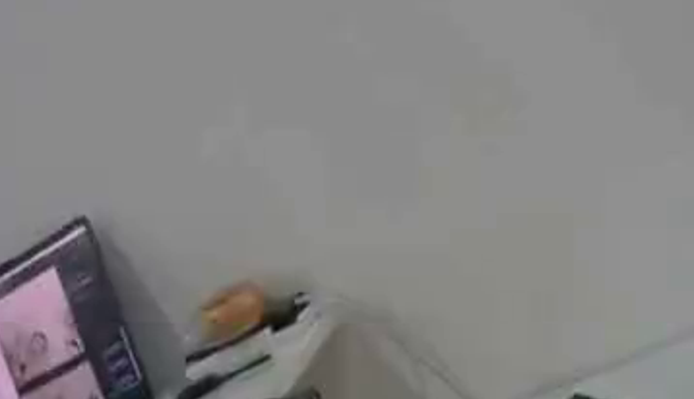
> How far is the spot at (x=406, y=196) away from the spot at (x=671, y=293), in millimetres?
They're about 310 millimetres apart.
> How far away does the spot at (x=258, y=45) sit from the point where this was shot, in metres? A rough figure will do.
It's 0.74 metres away.
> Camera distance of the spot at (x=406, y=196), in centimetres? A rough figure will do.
About 72 centimetres from the camera.
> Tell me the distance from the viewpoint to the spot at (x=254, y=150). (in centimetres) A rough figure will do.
It's about 77 centimetres away.
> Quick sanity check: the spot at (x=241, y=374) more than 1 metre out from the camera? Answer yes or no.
no
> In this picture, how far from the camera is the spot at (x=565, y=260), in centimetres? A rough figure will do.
Approximately 68 centimetres.
